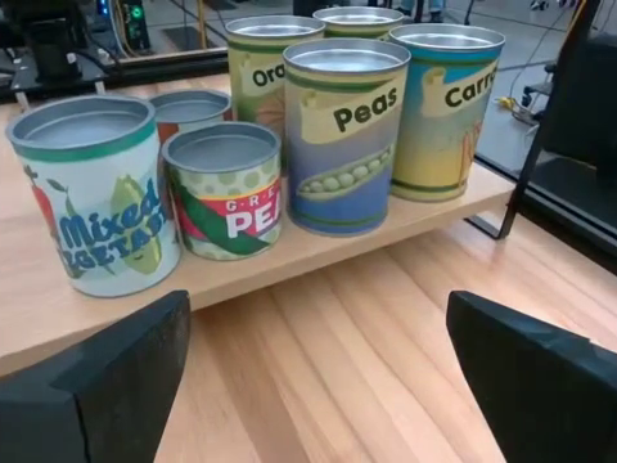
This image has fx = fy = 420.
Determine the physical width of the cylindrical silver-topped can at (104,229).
Approx. 5.6 cm
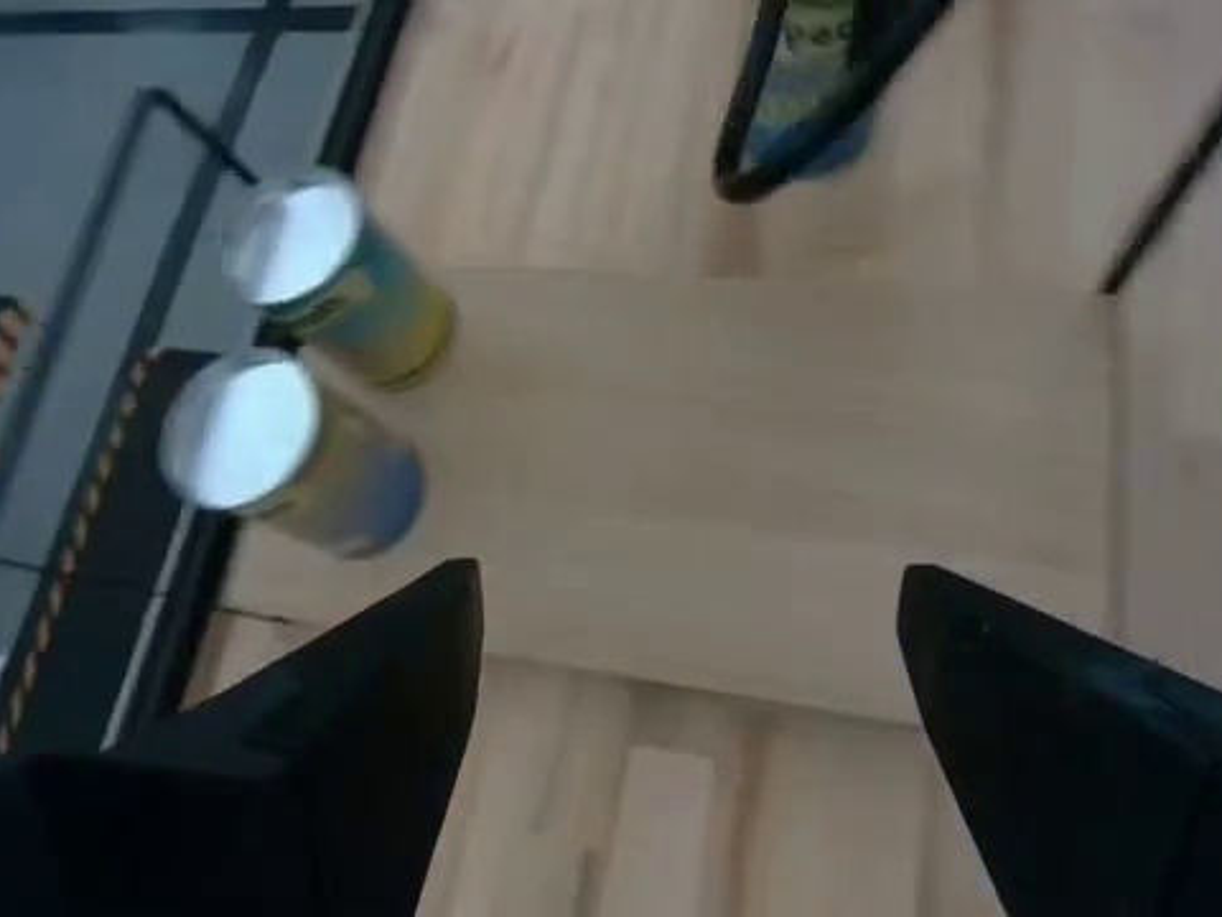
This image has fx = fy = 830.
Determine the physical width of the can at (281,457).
Approx. 5.9 cm
